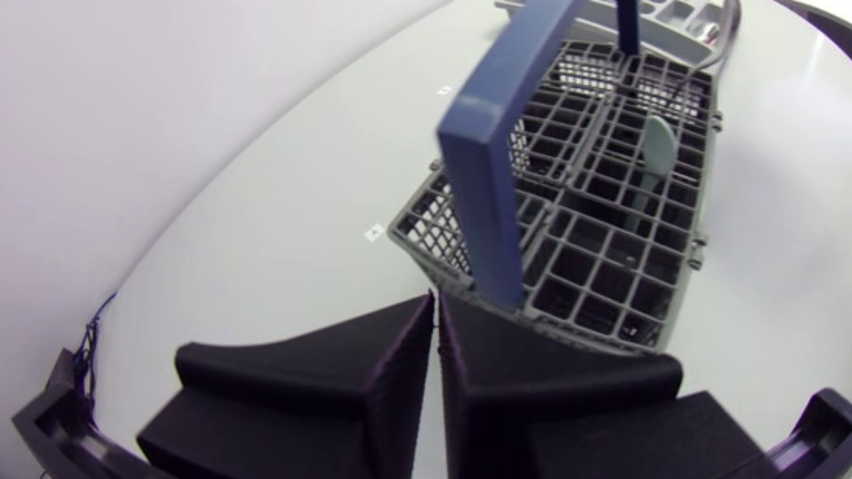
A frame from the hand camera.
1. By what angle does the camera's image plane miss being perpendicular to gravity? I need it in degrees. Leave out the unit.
37
